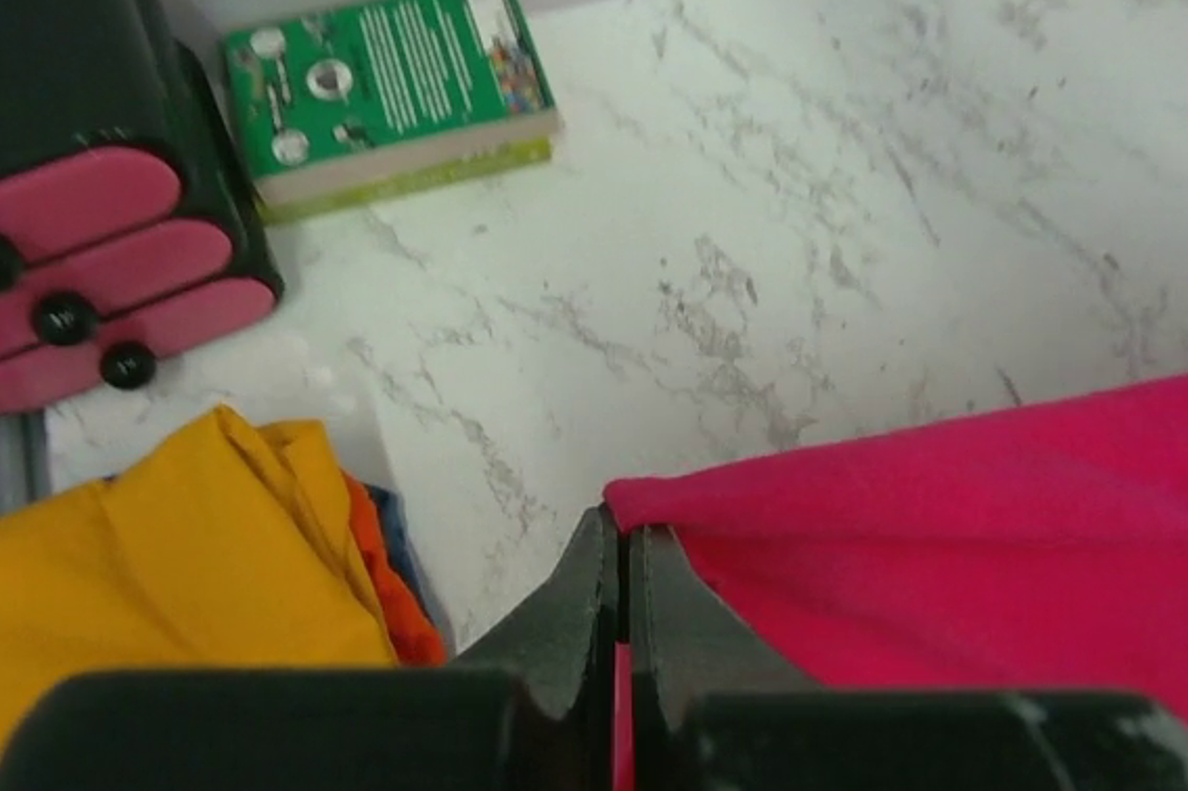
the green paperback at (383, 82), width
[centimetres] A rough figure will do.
Around 13 centimetres across.
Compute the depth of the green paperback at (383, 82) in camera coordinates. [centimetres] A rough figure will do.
Looks like 53 centimetres.
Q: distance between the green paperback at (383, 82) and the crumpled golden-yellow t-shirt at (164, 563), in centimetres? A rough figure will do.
I get 33 centimetres.
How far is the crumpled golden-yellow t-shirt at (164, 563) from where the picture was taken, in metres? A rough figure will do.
It's roughly 0.40 metres from the lens.
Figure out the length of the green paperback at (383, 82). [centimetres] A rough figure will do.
Estimated 20 centimetres.
